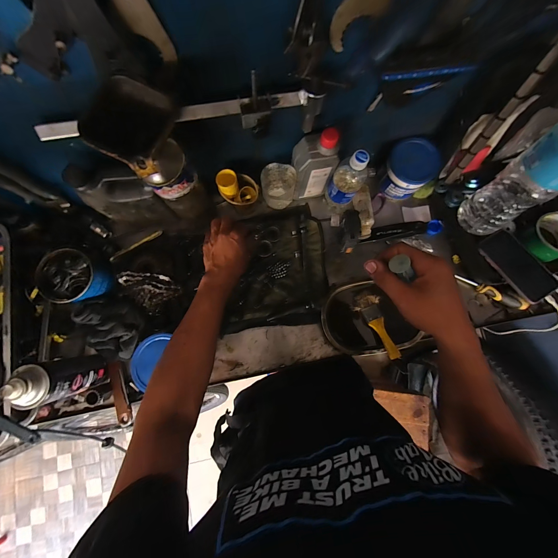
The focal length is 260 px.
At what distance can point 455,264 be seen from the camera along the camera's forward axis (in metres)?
0.615

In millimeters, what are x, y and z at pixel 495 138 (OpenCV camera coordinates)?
(436, -284, 527)

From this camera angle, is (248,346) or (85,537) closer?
(85,537)

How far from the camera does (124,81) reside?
30.1 centimetres

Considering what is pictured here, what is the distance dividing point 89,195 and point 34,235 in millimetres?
239

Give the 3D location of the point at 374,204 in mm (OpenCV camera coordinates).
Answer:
(239, -185, 651)

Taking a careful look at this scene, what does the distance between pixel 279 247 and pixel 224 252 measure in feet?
0.505

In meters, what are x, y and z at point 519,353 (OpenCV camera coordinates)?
(0.874, 0.269, 0.949)

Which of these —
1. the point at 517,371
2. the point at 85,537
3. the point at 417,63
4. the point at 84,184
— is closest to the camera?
the point at 85,537

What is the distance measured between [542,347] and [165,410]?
3.807ft

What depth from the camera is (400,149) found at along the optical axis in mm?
537

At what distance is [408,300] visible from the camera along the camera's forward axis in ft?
0.998

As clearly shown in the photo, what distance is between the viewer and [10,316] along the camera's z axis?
46.3 centimetres

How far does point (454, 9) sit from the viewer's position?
0.303 metres

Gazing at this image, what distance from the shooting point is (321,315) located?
1.810 ft

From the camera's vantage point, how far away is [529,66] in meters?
0.366

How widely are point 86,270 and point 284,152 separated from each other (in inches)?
17.83

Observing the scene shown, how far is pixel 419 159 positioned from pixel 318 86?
11.59 inches

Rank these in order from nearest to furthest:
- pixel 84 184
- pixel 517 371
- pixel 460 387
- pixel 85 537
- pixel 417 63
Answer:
pixel 85 537, pixel 460 387, pixel 417 63, pixel 84 184, pixel 517 371

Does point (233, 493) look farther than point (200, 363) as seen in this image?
No

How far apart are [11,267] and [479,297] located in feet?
3.107

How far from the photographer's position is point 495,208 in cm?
51.7

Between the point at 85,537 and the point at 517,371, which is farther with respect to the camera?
the point at 517,371
